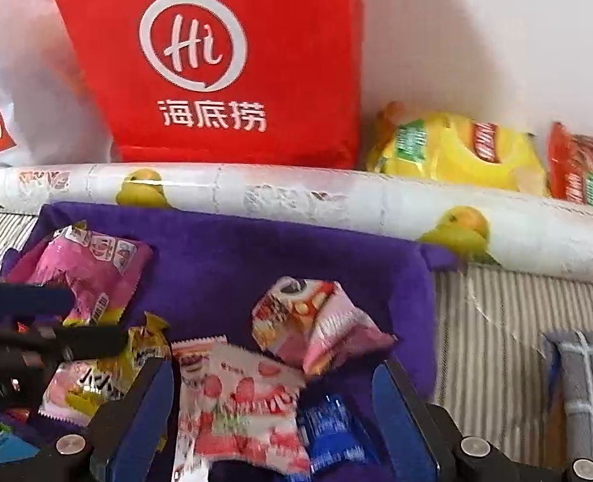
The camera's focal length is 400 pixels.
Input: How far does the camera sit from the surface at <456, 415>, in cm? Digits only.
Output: 23.4
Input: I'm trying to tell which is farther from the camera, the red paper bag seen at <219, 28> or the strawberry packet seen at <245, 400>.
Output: red paper bag
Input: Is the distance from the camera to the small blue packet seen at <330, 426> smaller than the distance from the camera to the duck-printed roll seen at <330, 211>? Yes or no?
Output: yes
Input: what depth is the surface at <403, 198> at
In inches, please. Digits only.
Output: 10.8
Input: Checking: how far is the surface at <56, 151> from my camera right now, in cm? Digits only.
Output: 34.7
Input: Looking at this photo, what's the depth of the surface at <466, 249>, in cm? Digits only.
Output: 27.3
